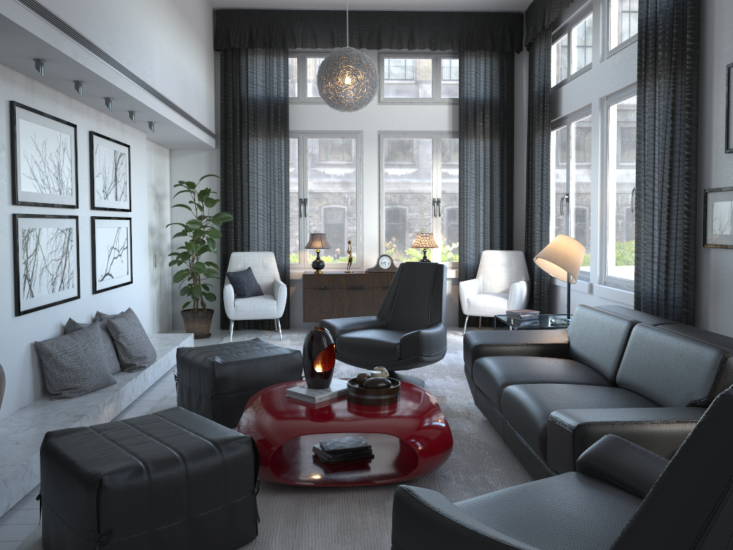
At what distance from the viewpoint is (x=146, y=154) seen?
19.3 ft

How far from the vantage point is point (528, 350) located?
373cm

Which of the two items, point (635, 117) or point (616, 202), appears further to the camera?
point (616, 202)

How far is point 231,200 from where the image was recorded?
6.58 meters

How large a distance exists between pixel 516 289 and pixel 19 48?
4.50 meters

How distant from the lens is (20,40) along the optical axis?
272 centimetres

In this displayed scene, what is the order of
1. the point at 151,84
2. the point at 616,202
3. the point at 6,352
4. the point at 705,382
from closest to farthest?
the point at 705,382 < the point at 6,352 < the point at 151,84 < the point at 616,202

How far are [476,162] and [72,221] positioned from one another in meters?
4.13

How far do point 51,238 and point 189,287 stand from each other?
2.60m

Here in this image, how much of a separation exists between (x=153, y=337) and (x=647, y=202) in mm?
3970

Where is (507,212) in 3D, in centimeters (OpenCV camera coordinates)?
(150, -66, 681)

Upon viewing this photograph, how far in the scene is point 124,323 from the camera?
13.8ft

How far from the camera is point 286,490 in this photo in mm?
2684

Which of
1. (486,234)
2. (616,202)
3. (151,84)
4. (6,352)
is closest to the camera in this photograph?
(6,352)

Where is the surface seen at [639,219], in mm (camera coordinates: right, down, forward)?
(1785, -364, 4200)

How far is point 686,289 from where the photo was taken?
3.72 m

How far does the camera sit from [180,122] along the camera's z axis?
5120mm

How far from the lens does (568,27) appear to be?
5769 mm

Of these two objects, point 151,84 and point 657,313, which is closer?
point 657,313

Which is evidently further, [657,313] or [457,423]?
[657,313]

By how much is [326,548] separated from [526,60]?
587 cm

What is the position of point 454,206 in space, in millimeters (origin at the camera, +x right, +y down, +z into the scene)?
(949, -737, 6876)

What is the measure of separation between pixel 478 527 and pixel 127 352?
128 inches
